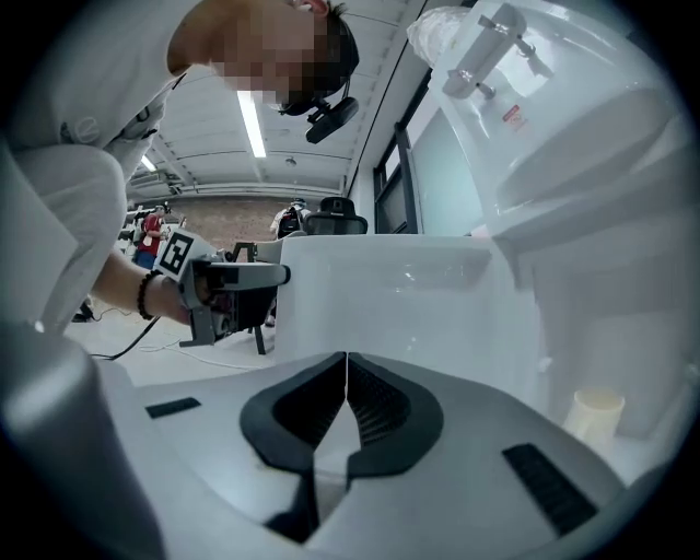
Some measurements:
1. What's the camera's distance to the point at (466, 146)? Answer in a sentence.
In this image, the depth of the point at (466, 146) is roughly 193 mm.
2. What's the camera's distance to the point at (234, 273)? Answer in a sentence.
In this image, the depth of the point at (234, 273) is roughly 161 mm.
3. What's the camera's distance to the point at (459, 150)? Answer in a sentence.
In this image, the depth of the point at (459, 150) is roughly 901 mm.
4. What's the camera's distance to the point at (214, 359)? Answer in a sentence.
In this image, the depth of the point at (214, 359) is roughly 576 mm.
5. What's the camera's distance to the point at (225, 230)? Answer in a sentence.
In this image, the depth of the point at (225, 230) is roughly 2717 mm.
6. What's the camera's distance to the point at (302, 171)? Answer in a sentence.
In this image, the depth of the point at (302, 171) is roughly 2766 mm.
